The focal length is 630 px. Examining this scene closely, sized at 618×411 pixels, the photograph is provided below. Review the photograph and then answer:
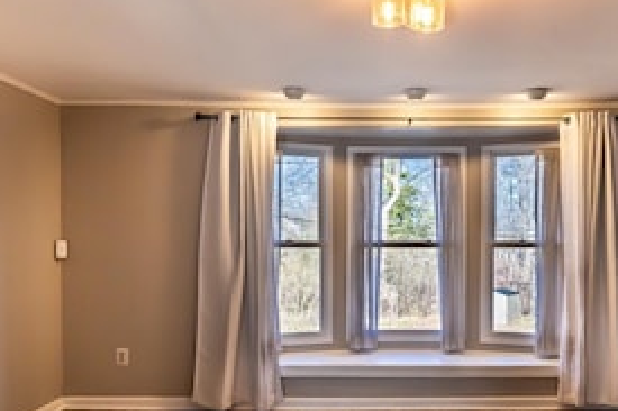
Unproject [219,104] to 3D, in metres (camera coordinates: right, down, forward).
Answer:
(-0.64, -0.73, 4.91)

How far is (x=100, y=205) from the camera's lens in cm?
496

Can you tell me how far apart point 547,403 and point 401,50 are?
289 centimetres

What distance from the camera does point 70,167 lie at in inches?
197

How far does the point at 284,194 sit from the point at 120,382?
6.34ft

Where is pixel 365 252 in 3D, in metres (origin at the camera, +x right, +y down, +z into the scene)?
(0.48, 0.40, 5.10)

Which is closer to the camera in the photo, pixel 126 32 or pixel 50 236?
pixel 126 32

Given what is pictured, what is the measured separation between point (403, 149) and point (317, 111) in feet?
2.59

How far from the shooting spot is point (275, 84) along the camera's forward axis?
14.0 ft

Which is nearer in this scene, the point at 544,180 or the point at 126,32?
the point at 126,32

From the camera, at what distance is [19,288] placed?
14.4 ft

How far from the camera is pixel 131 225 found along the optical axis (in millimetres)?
4930

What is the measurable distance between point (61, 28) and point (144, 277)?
2.10 m

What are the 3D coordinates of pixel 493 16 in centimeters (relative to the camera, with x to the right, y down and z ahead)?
(86, -86, 292)

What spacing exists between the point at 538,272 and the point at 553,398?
39.2 inches

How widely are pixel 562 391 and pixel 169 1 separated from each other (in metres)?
3.70

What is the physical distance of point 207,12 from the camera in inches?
119

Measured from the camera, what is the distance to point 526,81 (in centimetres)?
404

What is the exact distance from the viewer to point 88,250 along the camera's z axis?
4.94 meters

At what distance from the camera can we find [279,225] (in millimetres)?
5152
